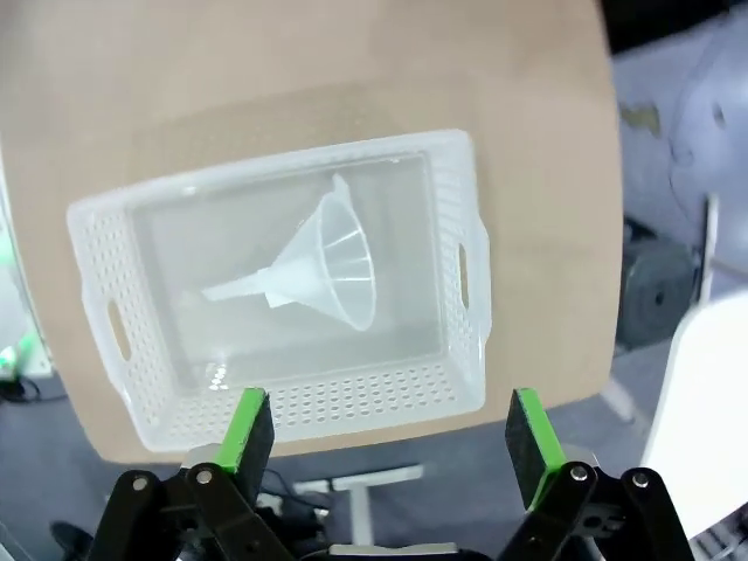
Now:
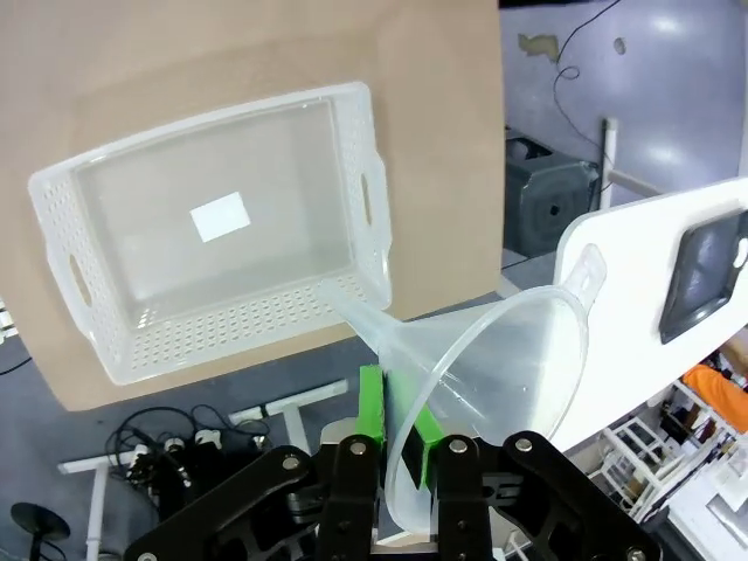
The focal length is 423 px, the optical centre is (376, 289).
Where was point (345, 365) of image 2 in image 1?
[424, 452]
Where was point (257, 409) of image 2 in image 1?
[324, 483]
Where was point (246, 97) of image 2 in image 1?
[328, 144]
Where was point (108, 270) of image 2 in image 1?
[158, 323]
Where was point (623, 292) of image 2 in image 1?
[731, 392]
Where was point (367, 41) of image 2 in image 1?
[470, 88]
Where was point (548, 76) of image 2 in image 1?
[650, 150]
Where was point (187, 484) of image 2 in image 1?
hidden
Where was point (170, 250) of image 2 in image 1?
[229, 312]
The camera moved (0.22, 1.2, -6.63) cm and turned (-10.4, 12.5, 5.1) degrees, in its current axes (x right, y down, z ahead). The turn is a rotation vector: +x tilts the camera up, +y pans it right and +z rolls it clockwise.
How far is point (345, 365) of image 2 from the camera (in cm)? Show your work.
Match in image 1: (424, 452)
Lens distortion: too large to triangulate
Depth by eye ≈ 170.1 cm
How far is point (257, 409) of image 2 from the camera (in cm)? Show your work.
Match in image 1: (324, 483)
Lens distortion: too large to triangulate
Depth by eye ≈ 163.7 cm
